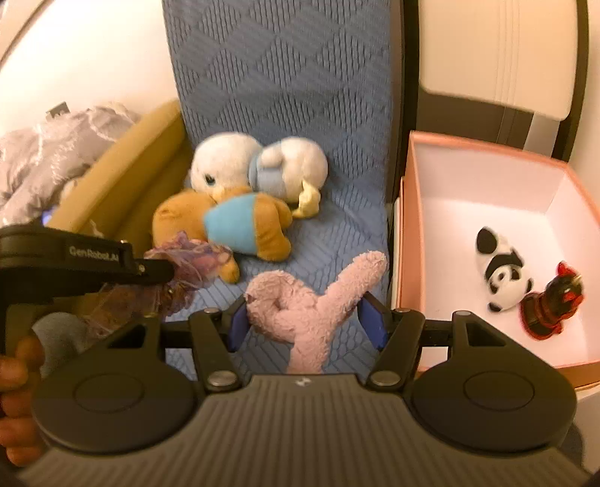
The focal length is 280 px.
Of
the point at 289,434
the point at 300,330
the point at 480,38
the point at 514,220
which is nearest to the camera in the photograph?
the point at 289,434

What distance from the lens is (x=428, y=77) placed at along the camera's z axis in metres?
0.318

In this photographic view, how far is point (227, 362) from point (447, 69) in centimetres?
41.8

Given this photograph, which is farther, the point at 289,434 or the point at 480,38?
the point at 480,38

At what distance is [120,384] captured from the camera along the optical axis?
4.4 centimetres

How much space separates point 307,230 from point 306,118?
0.583 feet

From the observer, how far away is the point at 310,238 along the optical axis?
42.4 centimetres

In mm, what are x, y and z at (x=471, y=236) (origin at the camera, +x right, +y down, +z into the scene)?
(260, 7, 381)

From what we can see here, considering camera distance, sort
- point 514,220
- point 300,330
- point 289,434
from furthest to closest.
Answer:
1. point 514,220
2. point 300,330
3. point 289,434

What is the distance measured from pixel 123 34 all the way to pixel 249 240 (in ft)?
2.933

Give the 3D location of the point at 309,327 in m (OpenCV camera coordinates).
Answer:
(0.001, 0.040, 0.109)

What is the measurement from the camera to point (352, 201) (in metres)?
0.460

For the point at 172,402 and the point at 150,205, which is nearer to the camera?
the point at 172,402

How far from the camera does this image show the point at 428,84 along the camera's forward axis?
325 mm

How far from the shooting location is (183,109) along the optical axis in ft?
1.390

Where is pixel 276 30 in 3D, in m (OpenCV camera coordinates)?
(-0.044, -0.284, 0.309)

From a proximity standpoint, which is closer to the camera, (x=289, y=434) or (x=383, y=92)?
(x=289, y=434)

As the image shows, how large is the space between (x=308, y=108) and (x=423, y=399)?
0.407 meters

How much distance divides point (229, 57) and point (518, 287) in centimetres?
49.8

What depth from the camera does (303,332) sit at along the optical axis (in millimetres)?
108

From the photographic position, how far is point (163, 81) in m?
0.722

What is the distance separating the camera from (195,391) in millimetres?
50

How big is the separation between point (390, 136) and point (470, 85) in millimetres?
153
